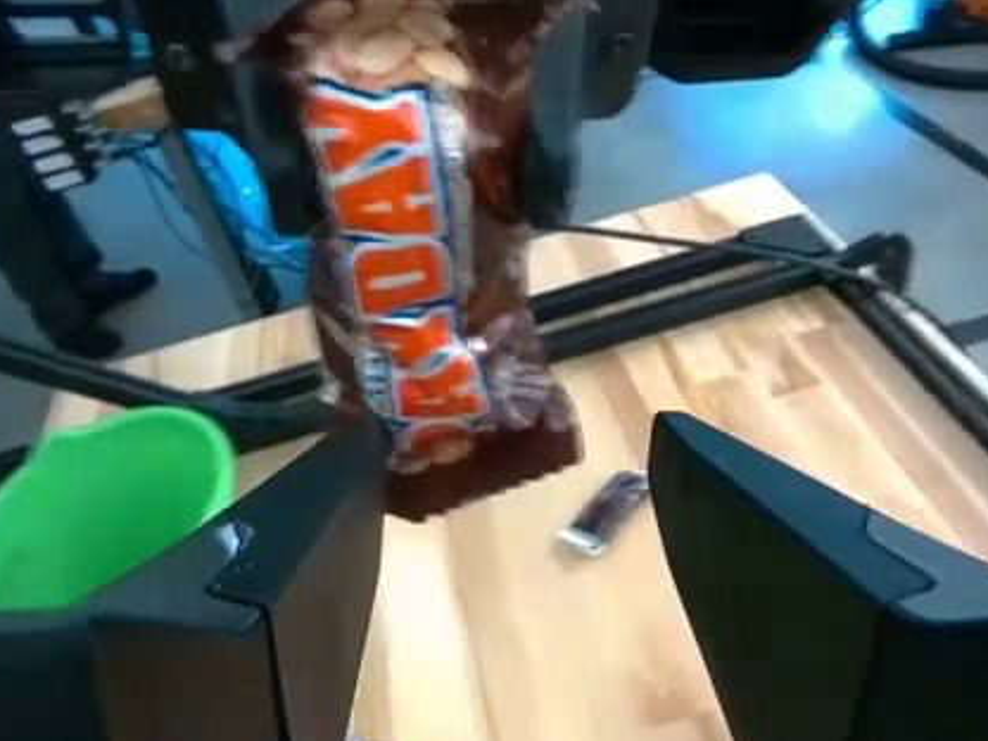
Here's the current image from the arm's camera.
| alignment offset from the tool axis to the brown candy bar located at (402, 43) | left: 1.8 cm; up: 5.5 cm |
